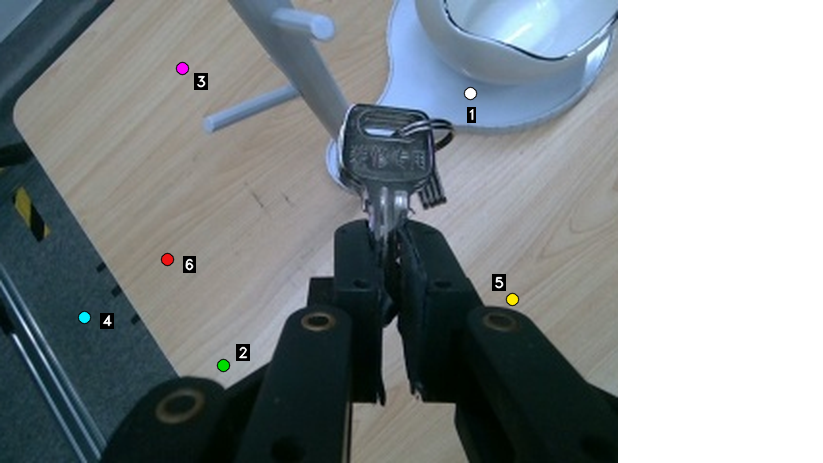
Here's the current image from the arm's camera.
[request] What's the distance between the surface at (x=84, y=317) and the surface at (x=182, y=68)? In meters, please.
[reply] about 0.970 m
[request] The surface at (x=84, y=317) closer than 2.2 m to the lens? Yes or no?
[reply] yes
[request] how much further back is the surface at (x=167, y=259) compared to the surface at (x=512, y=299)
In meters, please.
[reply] about 0.093 m
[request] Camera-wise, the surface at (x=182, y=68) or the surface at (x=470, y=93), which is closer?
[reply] the surface at (x=470, y=93)
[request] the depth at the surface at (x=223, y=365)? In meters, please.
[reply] about 0.350 m
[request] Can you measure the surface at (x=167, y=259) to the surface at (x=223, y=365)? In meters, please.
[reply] about 0.107 m
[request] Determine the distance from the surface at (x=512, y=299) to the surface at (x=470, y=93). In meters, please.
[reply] about 0.157 m
